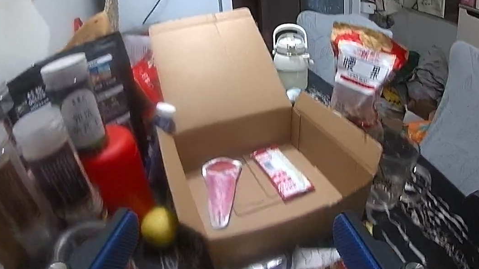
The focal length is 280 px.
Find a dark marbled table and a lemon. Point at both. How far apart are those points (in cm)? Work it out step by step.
Dark marbled table: pixel (438, 236), depth ~ 32.4 cm
Lemon: pixel (158, 226), depth ~ 35.5 cm
Gap in the image plane ~ 42.0 cm
Depth gap = 35.5 - 32.4 = 3.1 cm
Distance = sqrt(gap in the image plane**2 + depth gap**2) = sqrt(42.0**2 + 3.1**2) = 42.1 cm
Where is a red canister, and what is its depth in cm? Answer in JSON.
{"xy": [116, 167], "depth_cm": 33.4}
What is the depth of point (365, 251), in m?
0.083
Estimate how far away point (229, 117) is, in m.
0.499
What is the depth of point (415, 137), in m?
1.378
